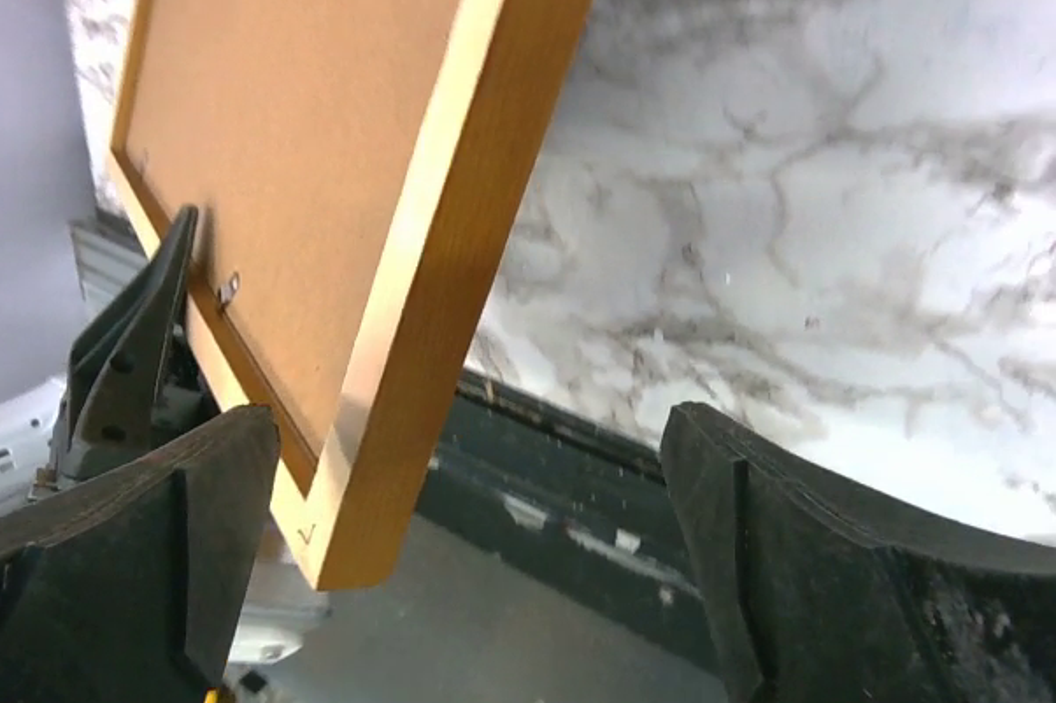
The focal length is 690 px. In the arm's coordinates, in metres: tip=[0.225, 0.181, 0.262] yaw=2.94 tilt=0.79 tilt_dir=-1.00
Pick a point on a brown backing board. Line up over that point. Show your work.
Brown backing board: pixel (344, 72)
Where the gripper would land: (772, 229)
Offset right in the image ≈ -0.078 m
Offset up in the image ≈ 0.072 m
Image right, in the arm's axes = (cos(yaw), sin(yaw)) = (cos(2.94), sin(2.94)) = (-0.980, 0.200)
Image up, in the arm's axes = (-sin(yaw), cos(yaw)) = (-0.200, -0.980)
Move = offset right * image right + offset up * image up = -0.078 * (-0.980, 0.200) + 0.072 * (-0.200, -0.980) = (0.062, -0.086) m
Target = tip + move = (0.225, 0.181) + (0.062, -0.086) = (0.287, 0.095) m
Distance to move = sqrt(0.062^2 + (-0.086)^2) = 0.106 m
Lined up to begin with (within 0.02 m)? 0.106 >= 0.02, so no
